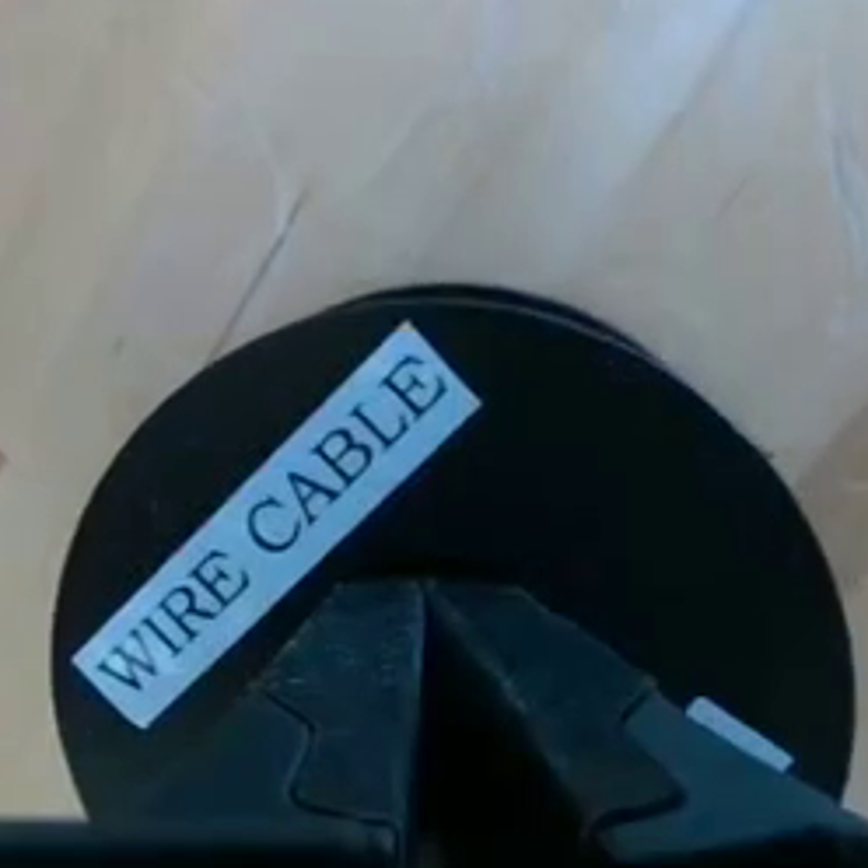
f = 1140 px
If the black round spool were pushed sideways toward the image's middle, would it go left or right?
Answer: left
If something struck the black round spool on its right as seen in the photo, would the black round spool move toward the edge or the middle of the frame?
Answer: the middle
